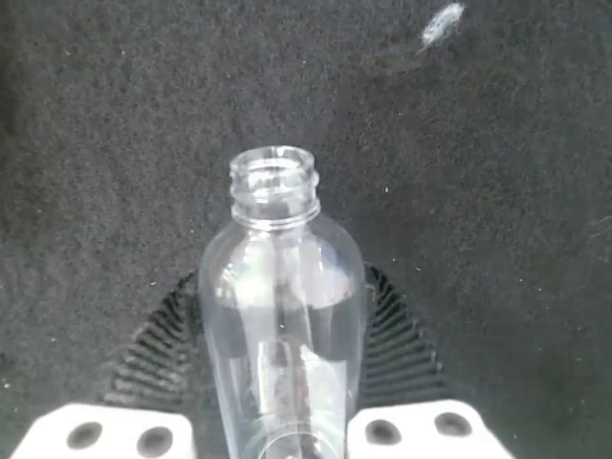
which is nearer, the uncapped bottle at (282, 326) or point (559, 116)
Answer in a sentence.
It's the uncapped bottle at (282, 326).
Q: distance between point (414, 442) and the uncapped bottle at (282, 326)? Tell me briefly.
About 4.0 cm apart.
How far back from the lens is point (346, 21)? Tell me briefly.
14.1 cm.
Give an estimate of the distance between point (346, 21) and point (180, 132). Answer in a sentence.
The distance is about 6.6 cm.
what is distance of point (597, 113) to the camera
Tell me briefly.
14.4 cm.
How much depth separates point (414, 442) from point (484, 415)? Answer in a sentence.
That's about 8.4 cm.
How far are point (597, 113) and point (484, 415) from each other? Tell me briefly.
Straight line: 11.2 cm.
